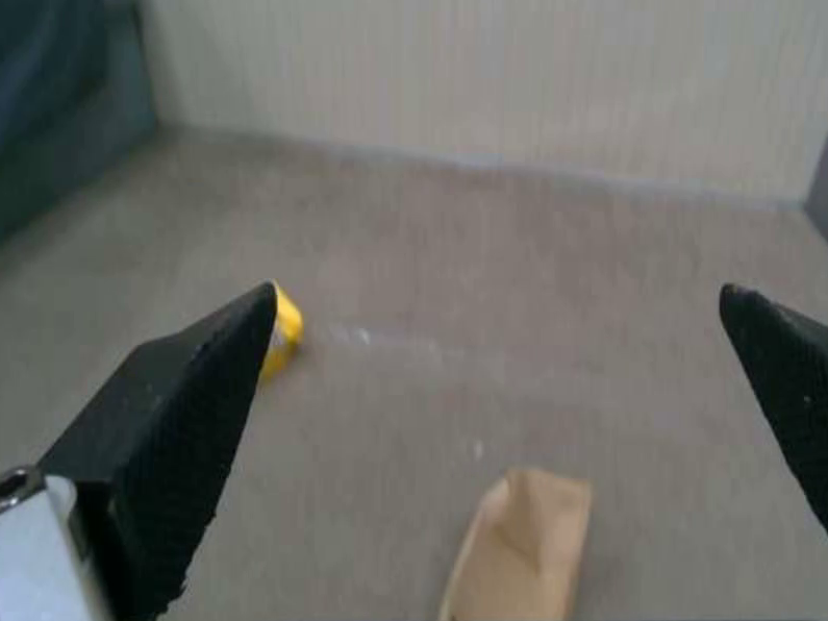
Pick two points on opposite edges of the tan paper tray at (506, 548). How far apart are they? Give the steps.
Physical size ≈ 9.1 cm
Edges: (463, 539), (579, 565)
Apparent size = √((579 - 463)² + (565 - 539)²) = 119 px
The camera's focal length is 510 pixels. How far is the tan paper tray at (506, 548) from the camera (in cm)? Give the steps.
Depth = focal length · physical size / apparent size = 510 · 9.1 / 119 = 39.0 cm
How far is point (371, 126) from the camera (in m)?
0.956
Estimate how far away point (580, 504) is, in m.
0.415
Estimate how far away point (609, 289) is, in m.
0.698
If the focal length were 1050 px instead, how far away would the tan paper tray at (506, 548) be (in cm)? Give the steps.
Depth = focal length · physical size / apparent size = 1050 · 9.1 / 119 = 80.3 cm
